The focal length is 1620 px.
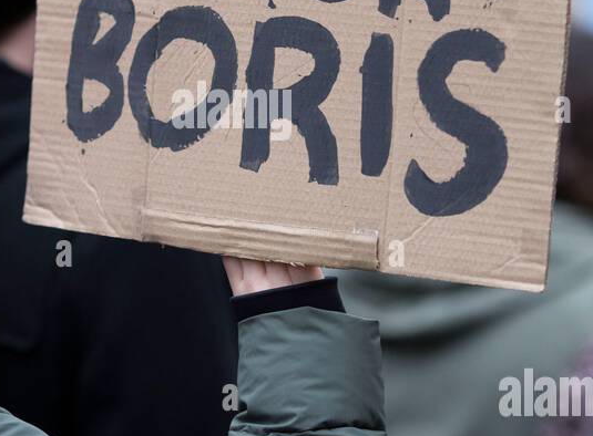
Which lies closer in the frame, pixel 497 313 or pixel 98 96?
pixel 98 96

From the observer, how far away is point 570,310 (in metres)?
3.21

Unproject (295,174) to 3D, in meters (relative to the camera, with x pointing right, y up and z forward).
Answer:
(0.00, 0.05, 1.67)

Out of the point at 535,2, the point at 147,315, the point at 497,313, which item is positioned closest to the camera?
the point at 535,2

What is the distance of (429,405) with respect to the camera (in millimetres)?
3242

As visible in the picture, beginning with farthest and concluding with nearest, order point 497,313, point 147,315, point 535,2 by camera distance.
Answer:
point 497,313
point 147,315
point 535,2

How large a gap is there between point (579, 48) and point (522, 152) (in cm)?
186

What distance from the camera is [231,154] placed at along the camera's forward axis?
66.3 inches

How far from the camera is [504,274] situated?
1.65 meters

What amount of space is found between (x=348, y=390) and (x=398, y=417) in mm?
1720

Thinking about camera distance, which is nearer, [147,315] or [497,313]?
[147,315]

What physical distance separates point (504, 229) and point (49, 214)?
481 mm

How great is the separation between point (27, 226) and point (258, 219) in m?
0.44

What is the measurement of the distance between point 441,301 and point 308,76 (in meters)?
1.61

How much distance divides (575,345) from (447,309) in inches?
10.1

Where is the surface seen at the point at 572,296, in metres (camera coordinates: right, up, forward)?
(0.55, -0.15, 3.25)

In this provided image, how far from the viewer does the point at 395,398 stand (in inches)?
129

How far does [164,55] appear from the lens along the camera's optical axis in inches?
66.3

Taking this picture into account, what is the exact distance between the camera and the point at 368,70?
65.5 inches

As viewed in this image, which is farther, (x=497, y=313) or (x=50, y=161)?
(x=497, y=313)

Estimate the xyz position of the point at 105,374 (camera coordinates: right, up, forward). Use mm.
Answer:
(-223, -184, 1902)

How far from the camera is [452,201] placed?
1658mm

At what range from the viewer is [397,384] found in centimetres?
328
